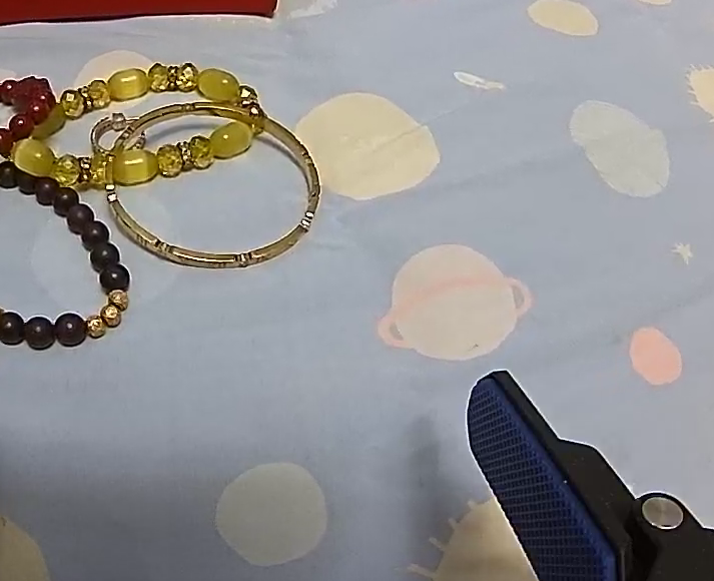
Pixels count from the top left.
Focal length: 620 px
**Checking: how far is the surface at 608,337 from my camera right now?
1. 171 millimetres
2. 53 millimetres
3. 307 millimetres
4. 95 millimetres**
1. 171 millimetres

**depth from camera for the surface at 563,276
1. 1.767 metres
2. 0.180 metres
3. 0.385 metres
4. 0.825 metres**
2. 0.180 metres

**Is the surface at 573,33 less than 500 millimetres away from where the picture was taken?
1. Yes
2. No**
1. Yes

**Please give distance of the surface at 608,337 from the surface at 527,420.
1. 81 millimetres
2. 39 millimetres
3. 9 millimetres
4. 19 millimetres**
1. 81 millimetres

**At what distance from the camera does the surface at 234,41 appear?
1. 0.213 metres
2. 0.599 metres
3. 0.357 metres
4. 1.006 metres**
1. 0.213 metres

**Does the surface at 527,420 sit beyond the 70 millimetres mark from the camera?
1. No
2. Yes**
2. Yes

